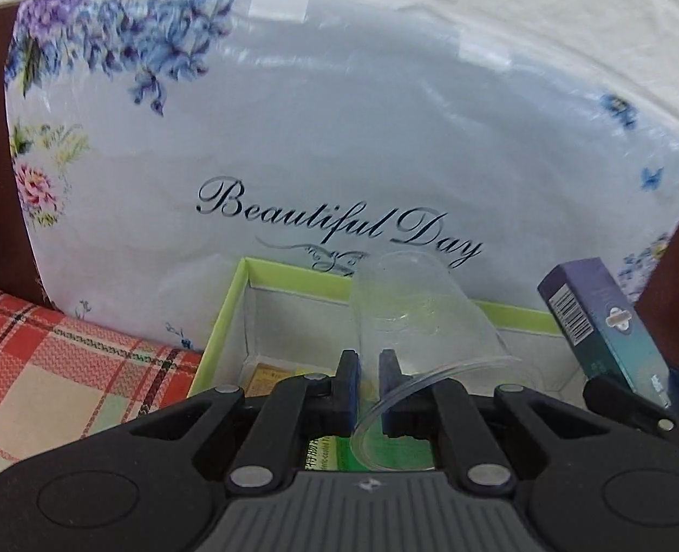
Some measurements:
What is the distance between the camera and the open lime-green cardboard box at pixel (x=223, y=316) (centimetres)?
21.0 centimetres

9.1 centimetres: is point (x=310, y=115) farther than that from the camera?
yes

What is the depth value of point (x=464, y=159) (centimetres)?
20.5 centimetres

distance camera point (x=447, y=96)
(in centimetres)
18.6 centimetres

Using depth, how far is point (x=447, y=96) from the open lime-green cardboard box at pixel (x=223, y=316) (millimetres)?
165 millimetres

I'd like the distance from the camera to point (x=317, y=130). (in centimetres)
20.1 centimetres

